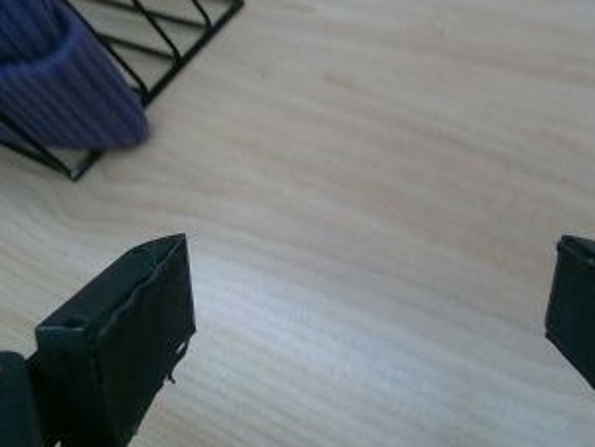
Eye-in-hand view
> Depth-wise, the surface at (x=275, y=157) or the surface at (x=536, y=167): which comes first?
surface at (x=536, y=167)
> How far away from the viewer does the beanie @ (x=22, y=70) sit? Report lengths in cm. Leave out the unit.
18.6
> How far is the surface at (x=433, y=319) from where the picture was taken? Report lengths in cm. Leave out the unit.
16.2
